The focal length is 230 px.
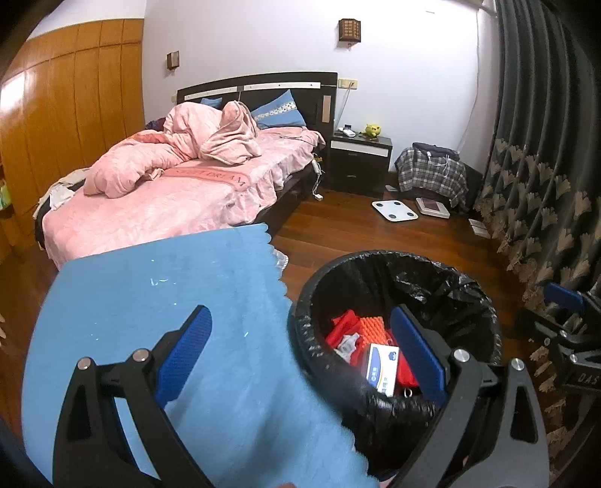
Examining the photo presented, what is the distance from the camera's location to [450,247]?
1.315 m

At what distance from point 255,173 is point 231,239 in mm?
652

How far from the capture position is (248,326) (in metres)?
0.307

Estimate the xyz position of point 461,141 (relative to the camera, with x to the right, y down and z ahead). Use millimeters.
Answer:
(1447, -952, 1559)

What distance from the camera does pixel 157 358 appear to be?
6.9cm

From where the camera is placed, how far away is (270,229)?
1.267 m

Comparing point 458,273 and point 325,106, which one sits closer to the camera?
point 458,273

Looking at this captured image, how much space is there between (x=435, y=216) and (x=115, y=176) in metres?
2.087

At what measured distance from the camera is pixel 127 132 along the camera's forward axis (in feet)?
7.573

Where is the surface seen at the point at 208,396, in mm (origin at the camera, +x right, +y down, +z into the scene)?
(-112, 178, 217)

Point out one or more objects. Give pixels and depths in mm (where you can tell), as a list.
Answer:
- patterned curtain (545, 169)
- black plastic bag (443, 285): 387 mm
- bed (195, 195): 783 mm
- blue foam mat (158, 308): 316 mm
- white scale (394, 210): 1648 mm
- small yellow toy (373, 130): 1727 mm

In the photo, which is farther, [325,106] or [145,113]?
[145,113]

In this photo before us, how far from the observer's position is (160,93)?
219.8 cm

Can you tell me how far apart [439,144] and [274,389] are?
2.203 meters

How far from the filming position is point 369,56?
1.441 meters

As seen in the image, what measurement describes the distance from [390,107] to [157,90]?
117.56 inches

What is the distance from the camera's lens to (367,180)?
176.1 cm

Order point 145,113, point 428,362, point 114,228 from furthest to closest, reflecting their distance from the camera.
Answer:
point 145,113, point 114,228, point 428,362
